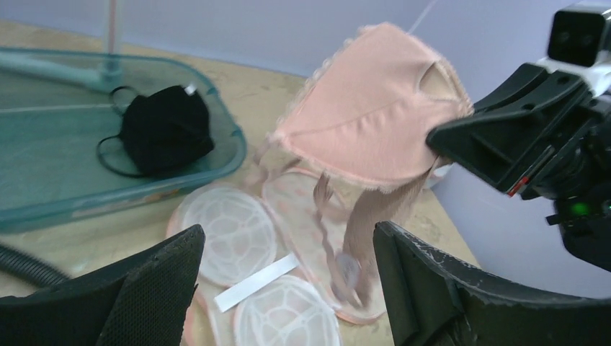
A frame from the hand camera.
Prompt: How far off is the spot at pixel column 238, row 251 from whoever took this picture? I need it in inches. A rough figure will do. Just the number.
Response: 18

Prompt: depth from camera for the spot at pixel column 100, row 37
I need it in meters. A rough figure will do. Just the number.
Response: 0.60

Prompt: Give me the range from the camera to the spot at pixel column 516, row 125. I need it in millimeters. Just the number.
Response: 238

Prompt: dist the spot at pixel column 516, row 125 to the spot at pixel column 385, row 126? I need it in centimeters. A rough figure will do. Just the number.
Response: 10

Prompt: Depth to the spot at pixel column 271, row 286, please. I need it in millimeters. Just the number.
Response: 449

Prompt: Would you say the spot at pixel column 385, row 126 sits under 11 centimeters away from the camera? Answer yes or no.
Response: no

